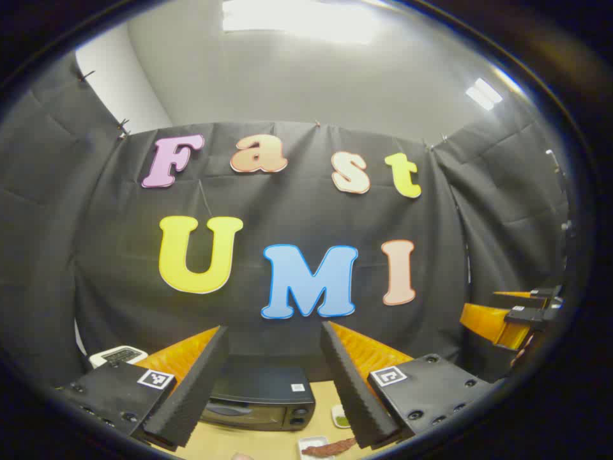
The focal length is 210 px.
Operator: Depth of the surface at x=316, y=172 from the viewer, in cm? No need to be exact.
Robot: 84
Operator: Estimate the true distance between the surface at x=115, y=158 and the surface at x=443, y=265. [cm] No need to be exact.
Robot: 174
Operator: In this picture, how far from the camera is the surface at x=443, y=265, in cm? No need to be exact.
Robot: 73
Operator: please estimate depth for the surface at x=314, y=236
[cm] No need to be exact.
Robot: 77
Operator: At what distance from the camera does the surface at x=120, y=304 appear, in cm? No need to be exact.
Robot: 53
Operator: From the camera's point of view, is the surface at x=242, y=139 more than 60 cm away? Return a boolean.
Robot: true
